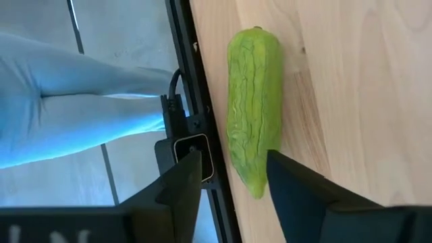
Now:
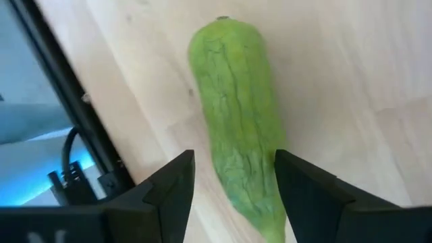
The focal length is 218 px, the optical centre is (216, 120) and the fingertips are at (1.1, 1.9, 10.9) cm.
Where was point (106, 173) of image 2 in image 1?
[195, 114]
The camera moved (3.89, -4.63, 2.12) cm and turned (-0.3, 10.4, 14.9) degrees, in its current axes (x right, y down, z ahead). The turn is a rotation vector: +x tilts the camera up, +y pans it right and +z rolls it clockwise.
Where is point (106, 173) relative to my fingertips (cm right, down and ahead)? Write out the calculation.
Same point in image 1: (195, 114)
Lens distortion: small
Corrected for the turn = (195, 114) rotated by (0.3, -10.4, -14.9) degrees = (153, 124)
Parallax in y = 124 − 173 = -49 px
Pixels from centre = 124 − 120 = 4 px
Depth = (focal length × move down − pixels from centre × move ahead) / parallax = (218 × (-4.63) − 4 × 2.12) / (-49) = (-1009.34 − 8.48) / (-49) = -1017.82 / (-49) = 20.8 cm
Right of the camera ≈ -10.6 cm
Down from the camera ≈ 5.2 cm
From the fingertips = (right, down, depth) − fingertips = (-10.6, 5.2, 20.8) − (1.1, 1.9, 10.9) = (-11.7, 3.3, 9.9) cm
If I closed now, would that point be between the fingertips? no
